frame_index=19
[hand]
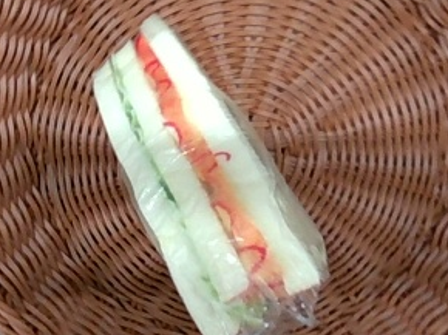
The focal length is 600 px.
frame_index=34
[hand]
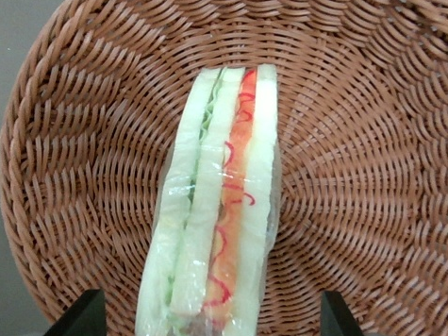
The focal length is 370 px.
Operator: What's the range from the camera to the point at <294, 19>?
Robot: 22 centimetres
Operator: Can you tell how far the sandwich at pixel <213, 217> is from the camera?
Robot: 16 centimetres
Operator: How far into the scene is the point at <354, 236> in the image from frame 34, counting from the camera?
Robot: 24 centimetres
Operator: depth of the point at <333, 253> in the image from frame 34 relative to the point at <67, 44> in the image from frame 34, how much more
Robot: 4 centimetres
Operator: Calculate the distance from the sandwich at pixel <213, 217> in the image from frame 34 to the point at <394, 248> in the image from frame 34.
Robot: 15 centimetres
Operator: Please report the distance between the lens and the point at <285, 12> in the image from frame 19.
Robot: 30 centimetres
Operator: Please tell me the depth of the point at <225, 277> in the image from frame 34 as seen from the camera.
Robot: 14 centimetres
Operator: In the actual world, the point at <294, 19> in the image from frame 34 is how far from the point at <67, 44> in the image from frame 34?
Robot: 13 centimetres
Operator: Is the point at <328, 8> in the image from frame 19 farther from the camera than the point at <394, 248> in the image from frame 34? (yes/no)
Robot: Yes
